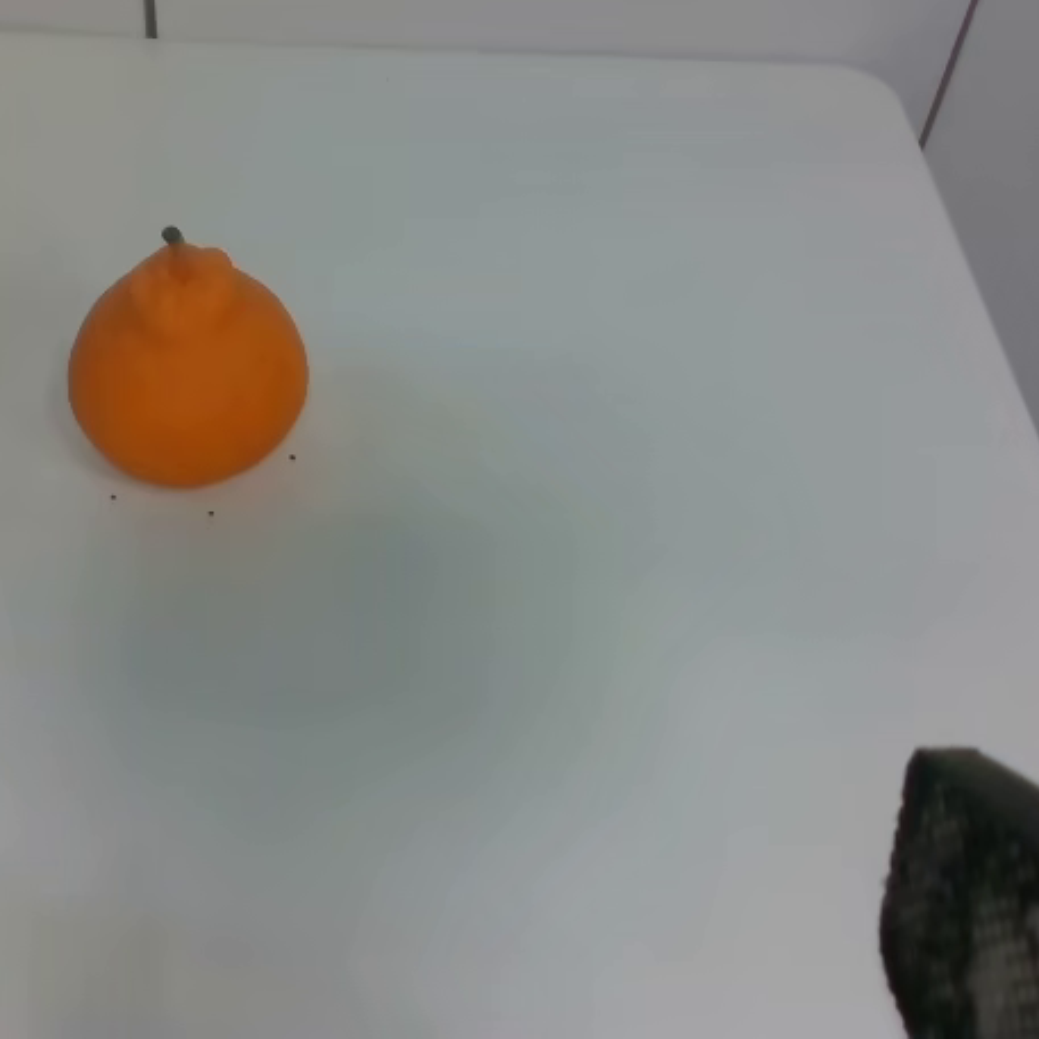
What gripper opening do I need for the orange near 187,369?
Approx. 7.7 centimeters

Estimate depth: the orange near 187,369.
Approx. 44.5 centimeters

